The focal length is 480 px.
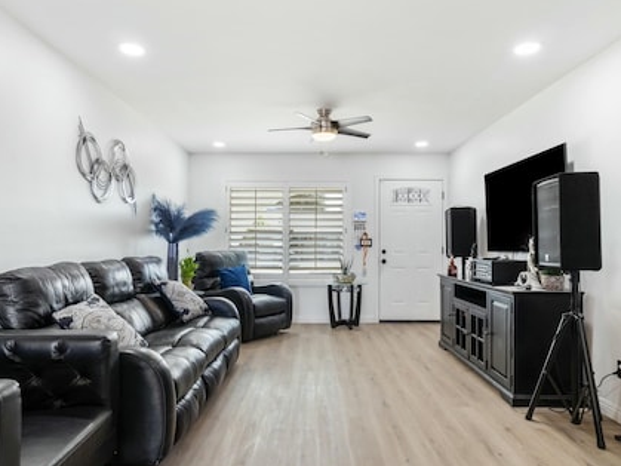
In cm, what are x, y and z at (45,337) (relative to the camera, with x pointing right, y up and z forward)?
(-121, -48, 215)

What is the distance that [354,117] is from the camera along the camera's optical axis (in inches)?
203

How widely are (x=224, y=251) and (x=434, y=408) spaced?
3.70m

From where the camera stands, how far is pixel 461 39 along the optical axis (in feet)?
10.7

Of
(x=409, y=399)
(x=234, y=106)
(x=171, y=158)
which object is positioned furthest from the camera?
(x=171, y=158)

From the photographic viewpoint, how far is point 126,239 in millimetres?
4719

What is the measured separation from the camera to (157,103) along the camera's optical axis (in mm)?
4657

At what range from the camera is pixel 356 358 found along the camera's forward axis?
4.88 meters

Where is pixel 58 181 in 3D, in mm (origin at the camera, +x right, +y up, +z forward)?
(-1830, 368, 3452)

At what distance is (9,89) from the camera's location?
289 cm

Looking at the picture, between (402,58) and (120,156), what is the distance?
2.71 meters

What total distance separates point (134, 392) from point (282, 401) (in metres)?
1.41

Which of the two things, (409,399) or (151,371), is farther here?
(409,399)

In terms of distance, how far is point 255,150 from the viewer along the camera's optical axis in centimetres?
693

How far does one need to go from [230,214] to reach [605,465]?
5519mm

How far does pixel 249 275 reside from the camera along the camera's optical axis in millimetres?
6760

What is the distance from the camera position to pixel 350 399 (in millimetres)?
3527

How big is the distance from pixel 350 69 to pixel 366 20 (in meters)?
0.80

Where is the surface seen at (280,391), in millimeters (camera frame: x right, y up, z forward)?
(-236, -1247, 3719)

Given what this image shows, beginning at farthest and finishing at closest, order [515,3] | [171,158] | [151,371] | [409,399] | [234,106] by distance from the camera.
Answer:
[171,158], [234,106], [409,399], [515,3], [151,371]

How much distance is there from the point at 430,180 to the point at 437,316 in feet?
6.65

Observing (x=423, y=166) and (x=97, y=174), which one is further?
(x=423, y=166)
